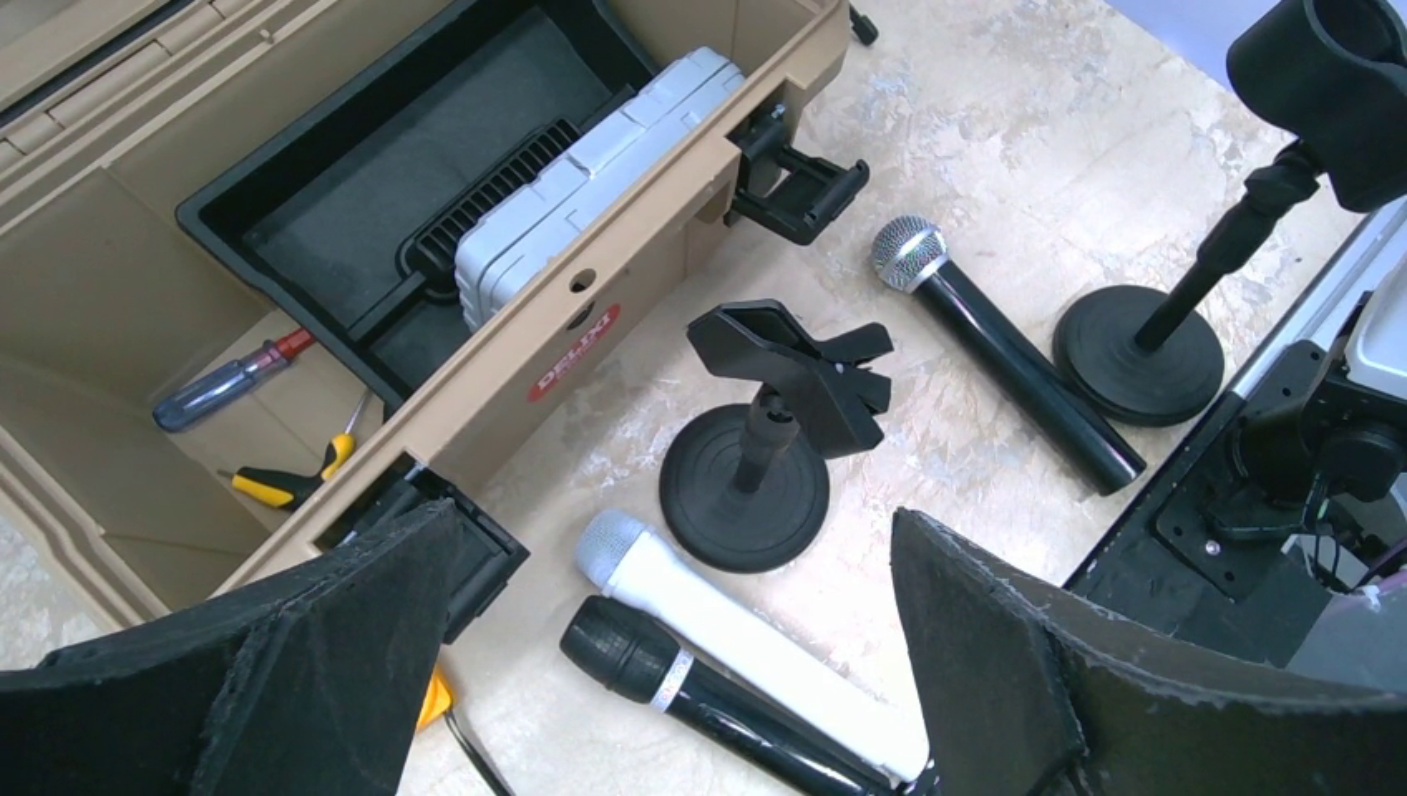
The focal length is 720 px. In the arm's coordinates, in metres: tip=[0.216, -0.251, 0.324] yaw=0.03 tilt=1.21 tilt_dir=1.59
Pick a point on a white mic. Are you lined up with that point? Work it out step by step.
White mic: at (632, 564)
Where the gripper would land if lowered straight down: (684, 621)
Offset right in the image ≈ -0.029 m
Offset up in the image ≈ 0.030 m
Image right, in the arm's axes = (cos(yaw), sin(yaw)) = (cos(0.03), sin(0.03)) = (1.000, 0.030)
Image up, in the arm's axes = (-sin(yaw), cos(yaw)) = (-0.030, 1.000)
Move = offset right · image right + offset up · image up = -0.029 · (1.000, 0.030) + 0.030 · (-0.030, 1.000) = (-0.030, 0.029) m
Goal = tip + move = (0.216, -0.251) + (-0.030, 0.029) = (0.186, -0.222) m
Length of the move = √((-0.030)² + 0.029²) = 0.042 m
Lined up (within 0.02 m)? 0.042 ≥ 0.02, so no
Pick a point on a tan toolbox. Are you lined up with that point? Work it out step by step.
Tan toolbox: at (143, 108)
Where the gripper would land if lowered straight down: (684, 621)
Offset right in the image ≈ -0.261 m
Offset up in the image ≈ 0.223 m
Image right, in the arm's axes = (cos(yaw), sin(yaw)) = (cos(0.03), sin(0.03)) = (1.000, 0.030)
Image up, in the arm's axes = (-sin(yaw), cos(yaw)) = (-0.030, 1.000)
Move = offset right · image right + offset up · image up = -0.261 · (1.000, 0.030) + 0.223 · (-0.030, 1.000) = (-0.268, 0.215) m
Goal = tip + move = (0.216, -0.251) + (-0.268, 0.215) = (-0.052, -0.036) m
Length of the move = √((-0.268)² + 0.215²) = 0.344 m
Lined up (within 0.02 m)? 0.344 ≥ 0.02, so no
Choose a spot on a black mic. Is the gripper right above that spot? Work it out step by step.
Black mic: at (911, 261)
Where the gripper would land if lowered straight down: (684, 621)
Offset right in the image ≈ 0.150 m
Offset up in the image ≈ 0.232 m
Image right, in the arm's axes = (cos(yaw), sin(yaw)) = (cos(0.03), sin(0.03)) = (1.000, 0.030)
Image up, in the arm's axes = (-sin(yaw), cos(yaw)) = (-0.030, 1.000)
Move = offset right · image right + offset up · image up = 0.150 · (1.000, 0.030) + 0.232 · (-0.030, 1.000) = (0.143, 0.237) m
Goal = tip + move = (0.216, -0.251) + (0.143, 0.237) = (0.359, -0.014) m
Length of the move = √(0.143² + 0.237²) = 0.277 m
Lined up (within 0.02 m)? 0.277 ≥ 0.02, so no
